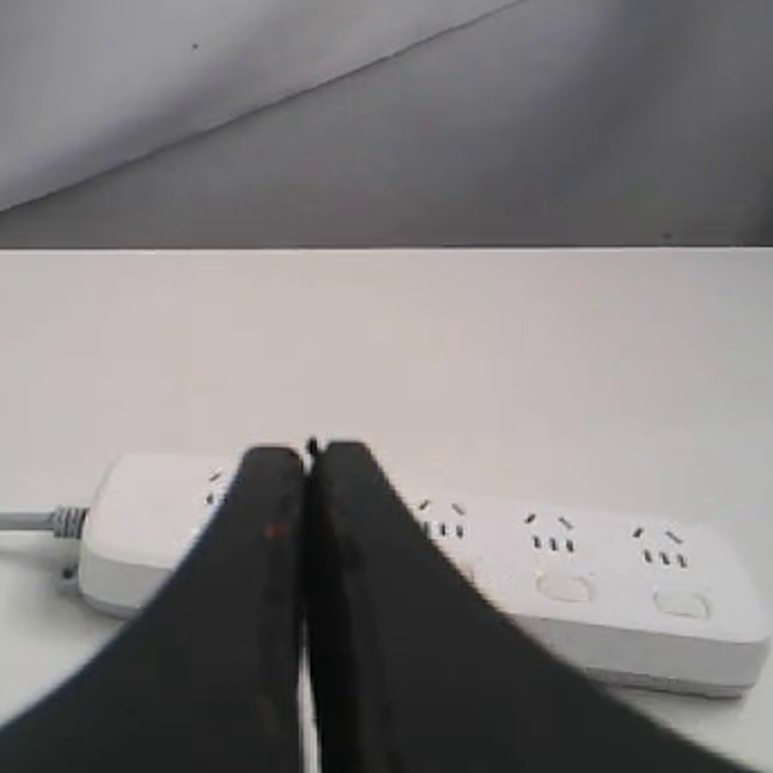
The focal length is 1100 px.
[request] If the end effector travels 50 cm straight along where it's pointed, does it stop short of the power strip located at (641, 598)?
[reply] No
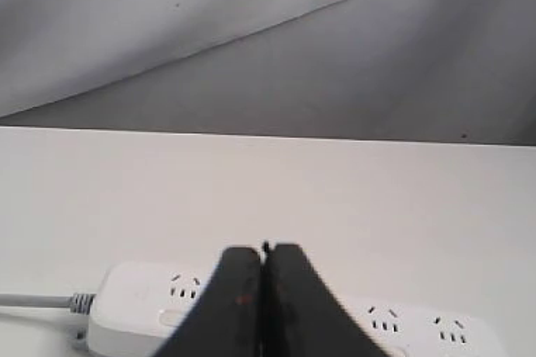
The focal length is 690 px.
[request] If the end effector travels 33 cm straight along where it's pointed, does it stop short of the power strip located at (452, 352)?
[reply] No
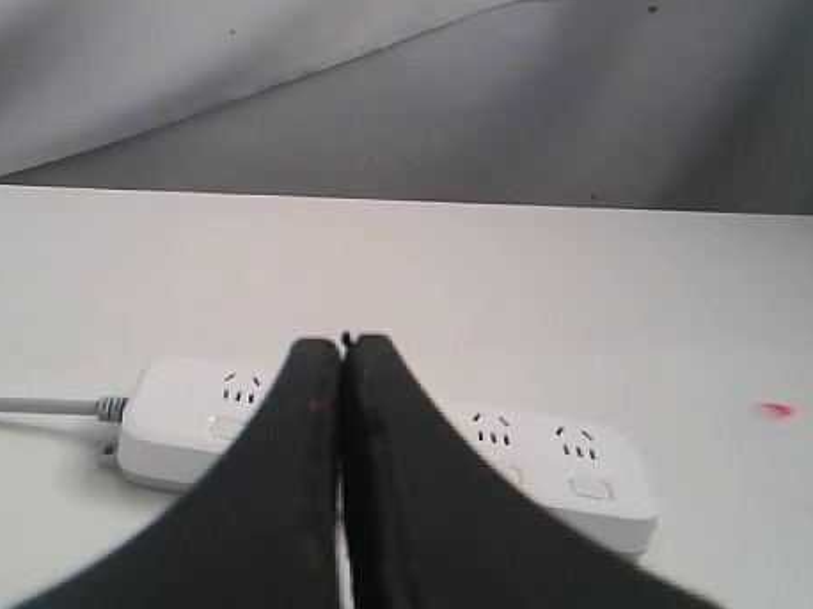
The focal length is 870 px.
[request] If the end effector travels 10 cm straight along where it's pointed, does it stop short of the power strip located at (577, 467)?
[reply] Yes
